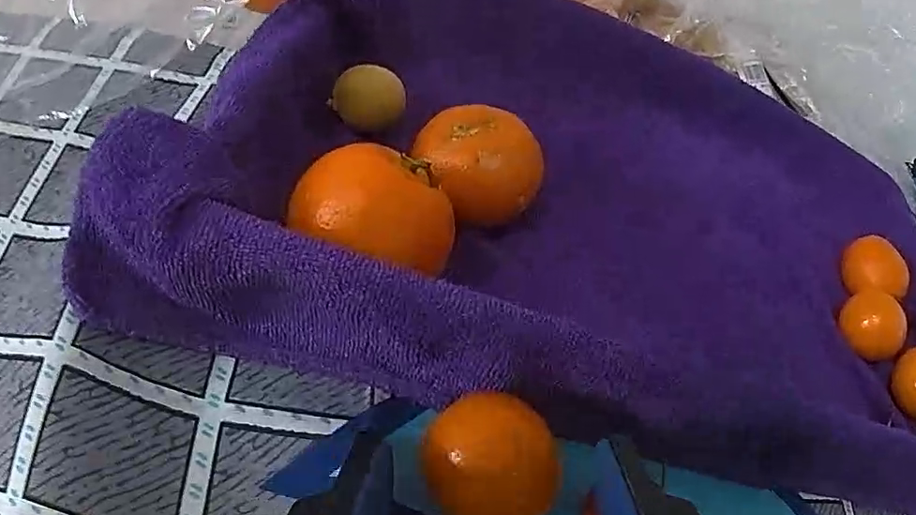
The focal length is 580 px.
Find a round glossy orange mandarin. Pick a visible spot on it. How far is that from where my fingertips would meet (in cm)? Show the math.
Where the fingertips would meet: pixel (491, 449), depth: about 13.1 cm
Round glossy orange mandarin: pixel (488, 455), depth: about 11.8 cm
Ahead = object depth - fingertip depth = 11.8 - 13.1 = -1.3 cm
Right of the fingertips: about -0.1 cm
Down from the fingertips: about -0.2 cm
Straight-line distance = sqrt(ahead^2 + right^2 + down^2) = sqrt((-1.3)^2 + (-0.1)^2 + (-0.2)^2) = 1.3 cm
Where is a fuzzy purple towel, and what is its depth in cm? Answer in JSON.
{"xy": [666, 295], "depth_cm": 19.8}
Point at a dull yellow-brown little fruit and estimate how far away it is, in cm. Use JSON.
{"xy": [368, 96], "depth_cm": 18.2}
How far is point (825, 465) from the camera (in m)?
0.157
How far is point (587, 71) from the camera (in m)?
0.265
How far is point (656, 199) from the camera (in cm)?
23.1
